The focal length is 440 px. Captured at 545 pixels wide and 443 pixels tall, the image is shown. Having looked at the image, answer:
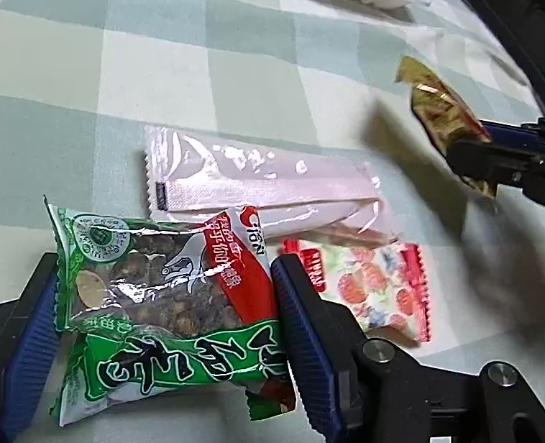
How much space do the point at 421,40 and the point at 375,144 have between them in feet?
0.560

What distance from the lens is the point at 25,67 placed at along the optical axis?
0.160 meters

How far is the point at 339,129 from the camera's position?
0.235 metres

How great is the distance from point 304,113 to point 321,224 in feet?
0.228

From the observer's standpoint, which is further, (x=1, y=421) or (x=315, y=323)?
(x=315, y=323)

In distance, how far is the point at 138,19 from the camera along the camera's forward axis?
0.673 feet

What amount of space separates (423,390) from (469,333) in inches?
6.24

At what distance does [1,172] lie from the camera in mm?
137

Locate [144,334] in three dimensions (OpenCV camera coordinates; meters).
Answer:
(-0.031, 0.029, 0.107)

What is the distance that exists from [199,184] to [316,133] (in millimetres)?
83

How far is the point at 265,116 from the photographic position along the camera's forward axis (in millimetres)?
213

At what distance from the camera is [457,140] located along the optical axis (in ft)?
0.683

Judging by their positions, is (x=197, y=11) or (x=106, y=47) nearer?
(x=106, y=47)

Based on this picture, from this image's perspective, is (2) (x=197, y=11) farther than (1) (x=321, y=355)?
Yes

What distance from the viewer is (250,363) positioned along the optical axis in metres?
0.110

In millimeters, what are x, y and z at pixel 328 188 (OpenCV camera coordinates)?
(24, -14, 193)

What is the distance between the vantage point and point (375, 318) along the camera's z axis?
0.577 feet
